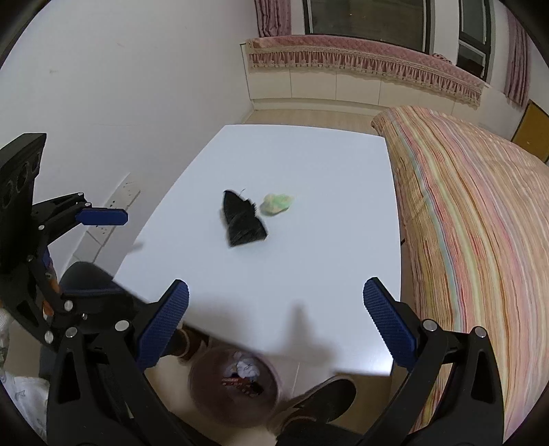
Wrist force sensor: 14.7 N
Q1. What depth does the camera see the point at (199,316) at?
A1. About 191 mm

Q2. Going by depth from the camera, is the point at (328,116) the nearer one relative to the pale green wad seen at (276,204)? Answer yes or no.
A2. No

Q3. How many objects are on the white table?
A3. There are two objects on the white table.

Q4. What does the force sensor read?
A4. 14.7 N

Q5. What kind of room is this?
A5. It looks like a bedroom.

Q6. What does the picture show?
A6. A gripper with blue-padded fingers is held over a white table with a dark item and a small pale green item on it, beside a bed with a striped cover.

Q7. Am I right that the spot seen at (235,384) is closer to the camera than the spot seen at (243,219), or not? Answer yes or no.
A7. No

